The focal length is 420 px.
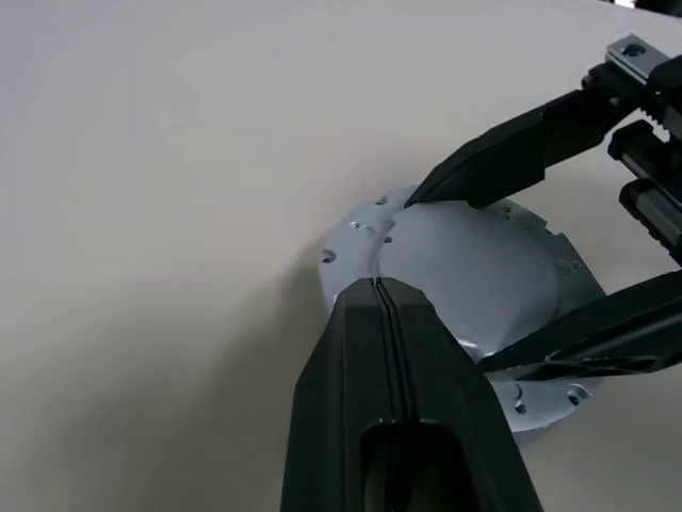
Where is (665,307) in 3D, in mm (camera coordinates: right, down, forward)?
(76, 13, 97)

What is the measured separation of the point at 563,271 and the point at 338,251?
75 mm

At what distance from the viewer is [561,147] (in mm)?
146

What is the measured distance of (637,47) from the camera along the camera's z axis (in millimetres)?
132

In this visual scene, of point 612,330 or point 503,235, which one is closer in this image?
point 612,330

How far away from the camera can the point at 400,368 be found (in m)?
0.064

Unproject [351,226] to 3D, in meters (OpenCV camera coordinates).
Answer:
(0.004, -0.010, 0.153)

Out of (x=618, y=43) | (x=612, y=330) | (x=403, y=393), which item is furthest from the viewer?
(x=618, y=43)

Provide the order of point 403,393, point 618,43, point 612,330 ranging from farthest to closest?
point 618,43 → point 612,330 → point 403,393

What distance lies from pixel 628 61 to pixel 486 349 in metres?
0.098

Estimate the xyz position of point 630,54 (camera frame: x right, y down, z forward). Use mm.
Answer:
(93, -63, 133)

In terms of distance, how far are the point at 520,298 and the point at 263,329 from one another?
90 millimetres

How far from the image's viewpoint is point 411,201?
154 mm

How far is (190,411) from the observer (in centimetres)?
13.4

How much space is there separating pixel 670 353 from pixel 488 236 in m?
0.063

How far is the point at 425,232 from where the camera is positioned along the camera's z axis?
0.471ft

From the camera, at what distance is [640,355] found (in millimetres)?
97

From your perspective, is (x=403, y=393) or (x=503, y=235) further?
(x=503, y=235)

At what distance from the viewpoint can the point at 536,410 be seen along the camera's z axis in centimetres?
11.2

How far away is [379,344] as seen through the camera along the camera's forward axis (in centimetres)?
6.7

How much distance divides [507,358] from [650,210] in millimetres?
76
